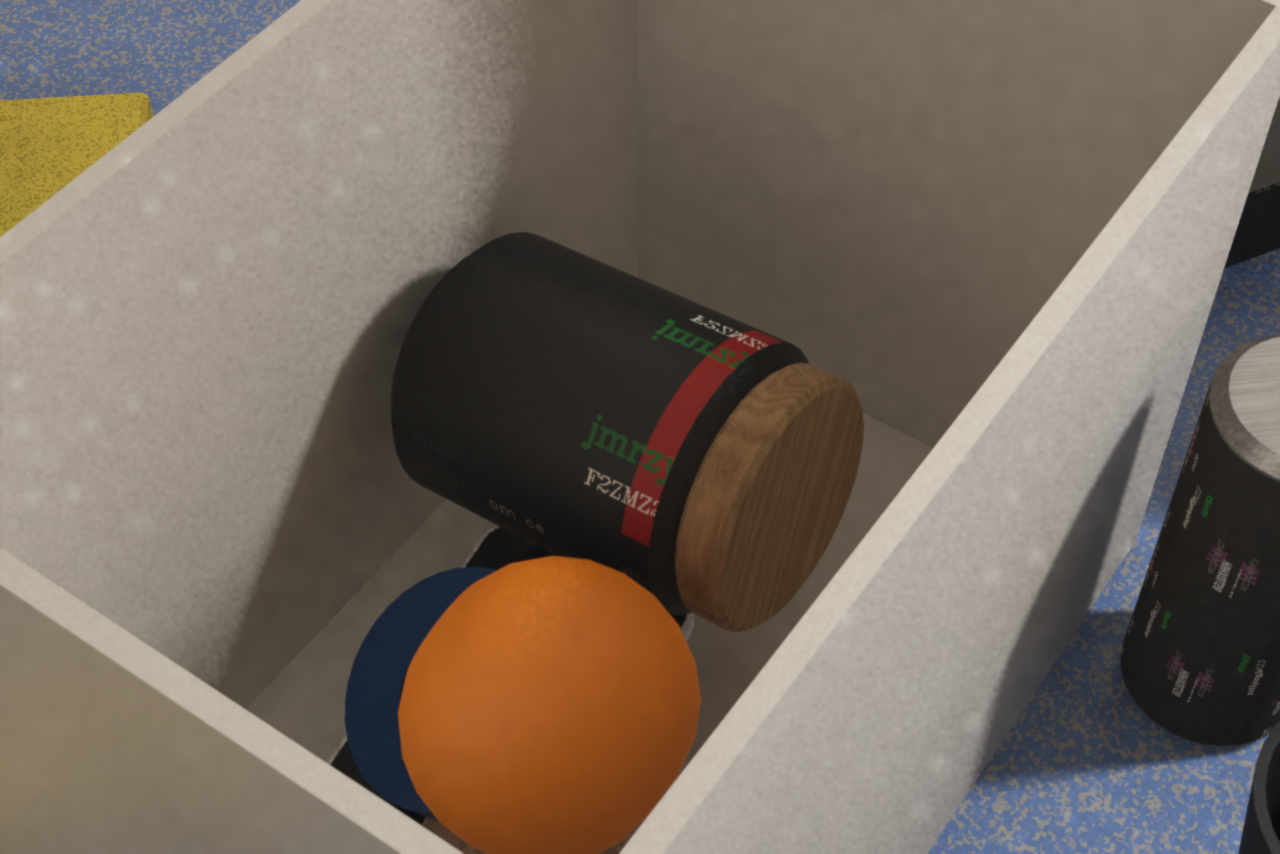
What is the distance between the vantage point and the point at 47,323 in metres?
0.443

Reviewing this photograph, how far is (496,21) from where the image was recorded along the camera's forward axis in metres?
0.545

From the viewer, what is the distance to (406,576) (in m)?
0.634

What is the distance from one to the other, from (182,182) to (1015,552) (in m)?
0.217

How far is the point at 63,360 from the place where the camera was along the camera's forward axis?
0.454m

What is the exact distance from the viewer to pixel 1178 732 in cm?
59.3

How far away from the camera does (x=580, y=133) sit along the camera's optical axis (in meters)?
0.617

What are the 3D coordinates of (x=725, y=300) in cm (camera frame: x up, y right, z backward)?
(4.4, 2.9, -68.2)

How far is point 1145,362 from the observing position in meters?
0.510

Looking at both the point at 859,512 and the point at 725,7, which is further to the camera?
the point at 859,512

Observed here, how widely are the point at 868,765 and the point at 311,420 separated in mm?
199

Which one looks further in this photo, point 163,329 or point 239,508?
point 239,508

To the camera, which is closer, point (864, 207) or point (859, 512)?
point (864, 207)

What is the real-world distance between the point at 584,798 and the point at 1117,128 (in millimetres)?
231

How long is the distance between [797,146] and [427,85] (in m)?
0.131

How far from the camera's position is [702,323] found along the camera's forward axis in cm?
53.4

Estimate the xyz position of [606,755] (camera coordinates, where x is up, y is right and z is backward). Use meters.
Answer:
(-0.074, -0.008, -0.446)
